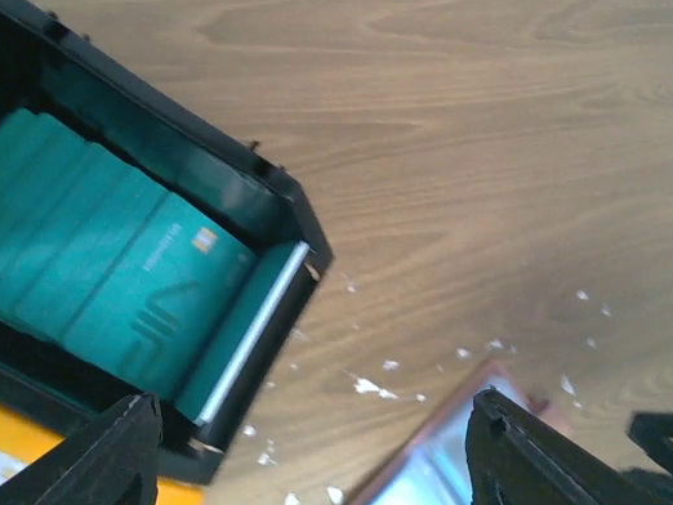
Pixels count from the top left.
Locate the black bin with one point. Write "skip" for anything that's not in the picture.
x=286, y=205
How far does the camera sit from the point at x=17, y=26? Answer in a sentence.
It's 162 millimeters away.
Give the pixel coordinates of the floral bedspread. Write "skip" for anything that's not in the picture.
skip
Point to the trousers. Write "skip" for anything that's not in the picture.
skip
